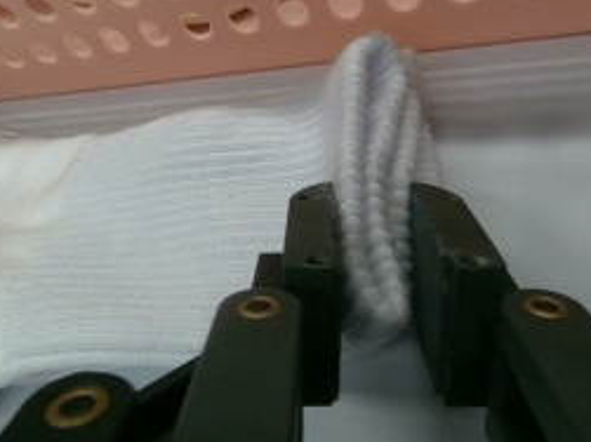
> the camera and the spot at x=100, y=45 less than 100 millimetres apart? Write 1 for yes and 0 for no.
0
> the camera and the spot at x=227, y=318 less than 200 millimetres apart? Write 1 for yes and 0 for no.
1
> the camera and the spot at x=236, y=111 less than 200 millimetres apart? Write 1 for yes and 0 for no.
1
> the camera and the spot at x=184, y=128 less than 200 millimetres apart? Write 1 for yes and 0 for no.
1
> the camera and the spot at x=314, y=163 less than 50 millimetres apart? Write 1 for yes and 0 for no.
0
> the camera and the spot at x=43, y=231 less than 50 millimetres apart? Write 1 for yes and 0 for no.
0
